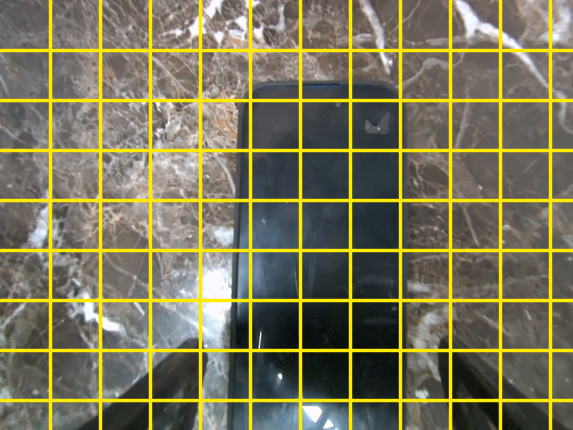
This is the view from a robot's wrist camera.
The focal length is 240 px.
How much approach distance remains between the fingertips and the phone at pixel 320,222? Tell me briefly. About 3.1 centimeters, forward only.
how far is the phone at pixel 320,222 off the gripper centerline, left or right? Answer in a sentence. It's 0.1 centimeters to the right.
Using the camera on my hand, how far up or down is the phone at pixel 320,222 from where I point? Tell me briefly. A correction of 3.6 centimeters up.
